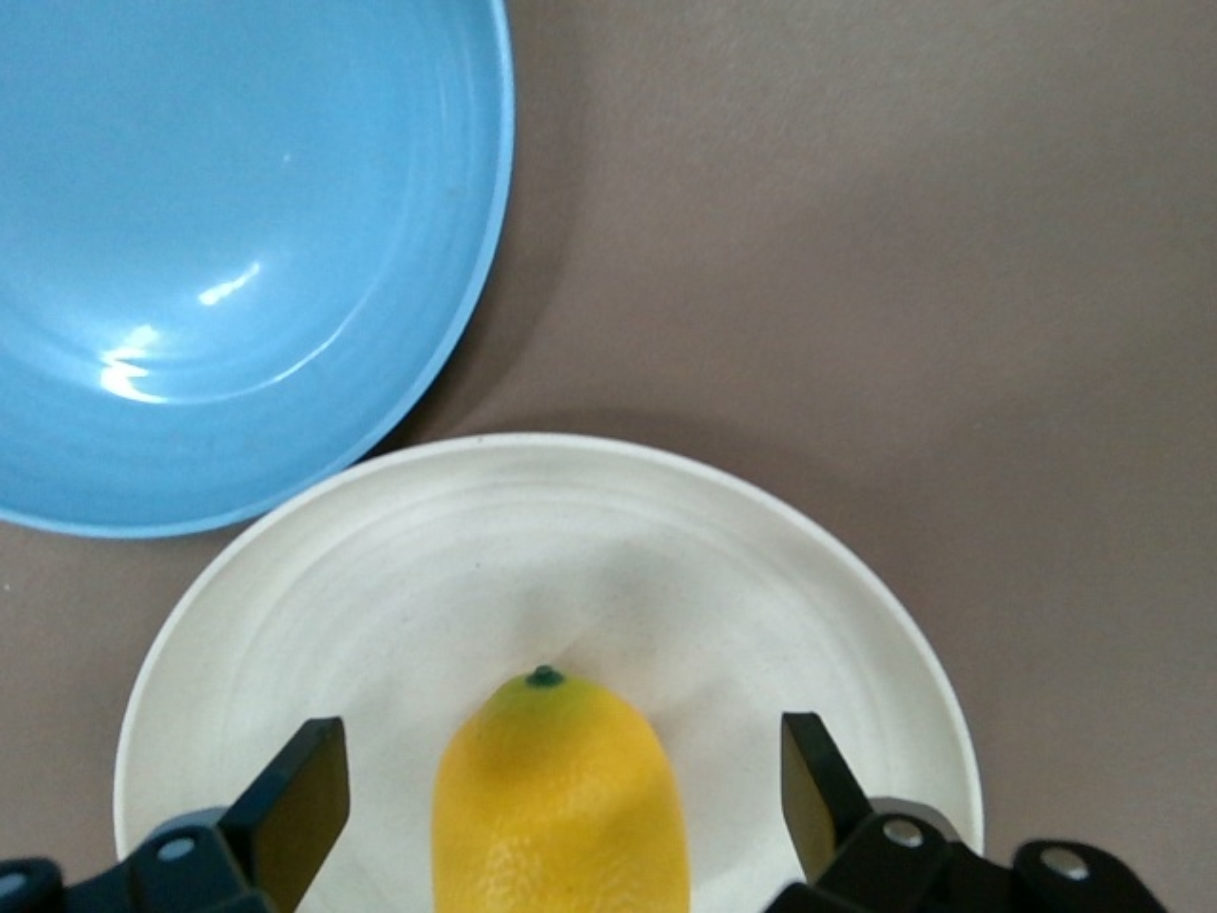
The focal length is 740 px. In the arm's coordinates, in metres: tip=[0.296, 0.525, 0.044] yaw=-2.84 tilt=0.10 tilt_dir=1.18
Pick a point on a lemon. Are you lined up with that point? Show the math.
Lemon: at (556, 813)
Where the gripper would land: (567, 714)
Offset right in the picture ~ -0.001 m
Offset up in the picture ~ -0.013 m
Picture right, in the arm's axes = (cos(yaw), sin(yaw)) = (cos(-2.84), sin(-2.84)) = (-0.955, -0.297)
Picture up, in the arm's axes = (-sin(yaw), cos(yaw)) = (0.297, -0.955)
Move = offset right * picture right + offset up * picture up = -0.001 * (-0.955, -0.297) + (-0.013) * (0.297, -0.955) = (-0.003, 0.013) m
Target = tip + move = (0.296, 0.525) + (-0.003, 0.013) = (0.293, 0.538) m
Distance to move = sqrt((-0.003)**2 + 0.013**2) = 0.013 m
Lined up (within 0.02 m)? 0.013 < 0.02, so yes
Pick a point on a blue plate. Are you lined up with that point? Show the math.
Blue plate: at (255, 189)
Where the gripper would land: (567, 714)
Offset right in the picture ~ -0.077 m
Offset up in the picture ~ 0.121 m
Picture right, in the arm's axes = (cos(yaw), sin(yaw)) = (cos(-2.84), sin(-2.84)) = (-0.955, -0.297)
Picture up, in the arm's axes = (-sin(yaw), cos(yaw)) = (0.297, -0.955)
Move = offset right * picture right + offset up * picture up = -0.077 * (-0.955, -0.297) + 0.121 * (0.297, -0.955) = (0.109, -0.093) m
Target = tip + move = (0.296, 0.525) + (0.109, -0.093) = (0.405, 0.432) m
Distance to move = sqrt(0.109**2 + (-0.093)**2) = 0.143 m
Lined up (within 0.02 m)? 0.143 >= 0.02, so no
